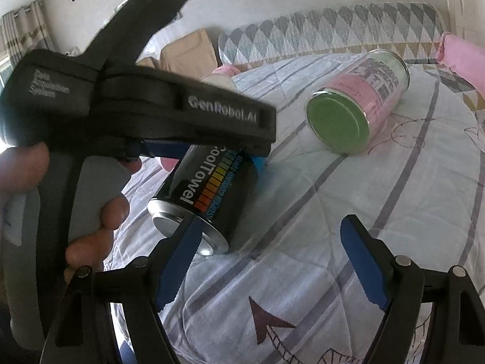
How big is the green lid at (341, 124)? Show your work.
True span ≈ 5.9 cm
Opposite edges: (313, 96), (364, 147)
Apparent span = √((364 - 313)² + (147 - 96)²) = 72 px
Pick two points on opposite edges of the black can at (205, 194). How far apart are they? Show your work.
True span ≈ 5.4 cm
Opposite edges: (166, 178), (242, 210)
Apparent span = √((242 - 166)² + (210 - 178)²) = 82 px
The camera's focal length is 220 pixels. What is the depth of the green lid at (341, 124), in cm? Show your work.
Distance from the camera = focal length × true span / apparent span = 220 × 5.9 / 72 = 18.0 cm
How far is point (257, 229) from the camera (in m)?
0.153
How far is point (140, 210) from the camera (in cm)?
20.6
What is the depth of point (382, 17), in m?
0.991
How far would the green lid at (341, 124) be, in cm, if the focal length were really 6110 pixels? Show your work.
Distance from the camera = focal length × true span / apparent span = 6110 × 5.9 / 72 = 500.7 cm
